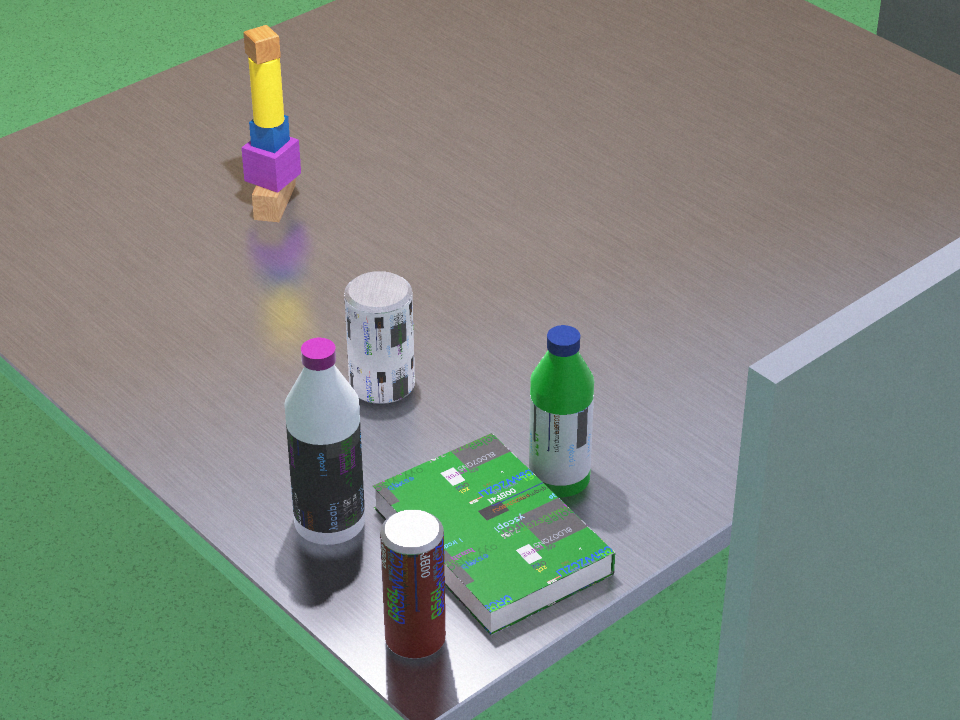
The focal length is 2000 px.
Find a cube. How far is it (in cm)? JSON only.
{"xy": [269, 136], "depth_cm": 219.8}
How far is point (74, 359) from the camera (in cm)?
205.4
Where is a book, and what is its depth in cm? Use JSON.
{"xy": [500, 532], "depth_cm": 181.3}
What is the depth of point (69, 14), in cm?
384.8
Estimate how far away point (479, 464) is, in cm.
188.5
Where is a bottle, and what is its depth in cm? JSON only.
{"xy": [324, 449], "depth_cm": 176.9}
